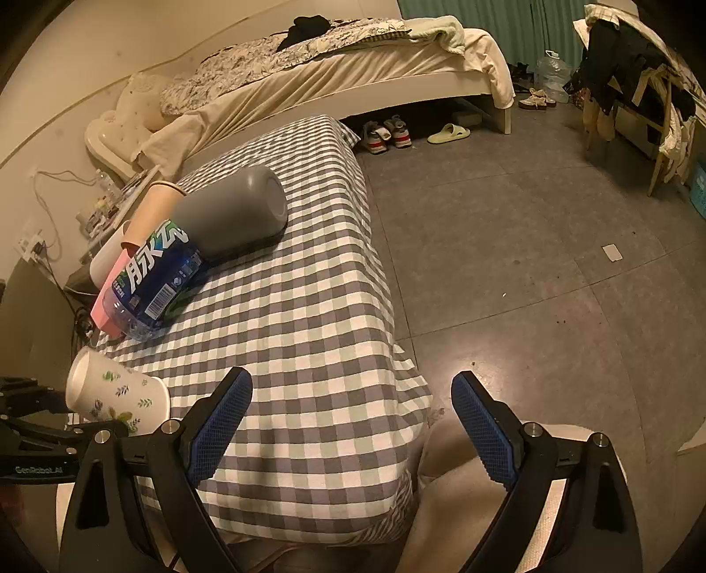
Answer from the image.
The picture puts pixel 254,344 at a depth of 18.7 centimetres.
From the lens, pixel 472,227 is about 84.4 centimetres away.
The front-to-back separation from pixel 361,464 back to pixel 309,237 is 10.6 centimetres.
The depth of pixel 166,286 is 20.6 centimetres.
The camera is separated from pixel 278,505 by 12.0 centimetres.
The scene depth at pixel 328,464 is 13.0 centimetres.
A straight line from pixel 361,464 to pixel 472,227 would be 88.6 centimetres long.
